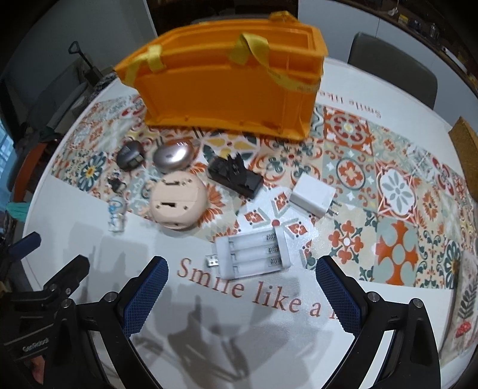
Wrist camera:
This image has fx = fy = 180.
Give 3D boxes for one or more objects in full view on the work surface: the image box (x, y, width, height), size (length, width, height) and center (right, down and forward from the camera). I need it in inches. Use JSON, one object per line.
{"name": "white power adapter", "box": [206, 226, 85, 54], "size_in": [3.4, 1.8, 0.6], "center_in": [0.3, 2.6, 7.5]}
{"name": "white power adapter", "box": [289, 174, 47, 44], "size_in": [1.8, 1.5, 1.0], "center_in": [3.4, 0.1, 8.1]}
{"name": "small keychain", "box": [108, 176, 19, 56], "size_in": [4.4, 1.6, 1.0], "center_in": [-7.5, 0.0, 9.3]}

